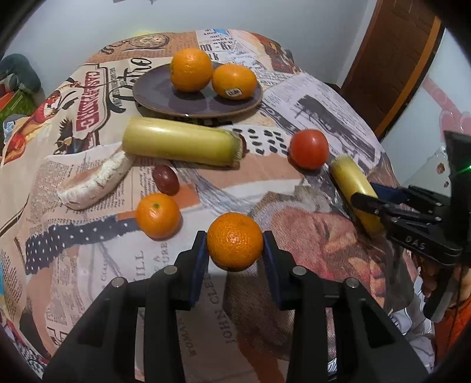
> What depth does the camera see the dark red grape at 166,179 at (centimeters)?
14.4 cm.
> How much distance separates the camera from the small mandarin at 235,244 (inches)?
3.8 in.
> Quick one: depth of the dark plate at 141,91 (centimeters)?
19.4 cm.
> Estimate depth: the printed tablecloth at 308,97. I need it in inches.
11.5 in.
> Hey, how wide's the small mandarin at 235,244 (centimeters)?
3.3 cm.
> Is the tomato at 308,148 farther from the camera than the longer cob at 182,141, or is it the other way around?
The tomato.
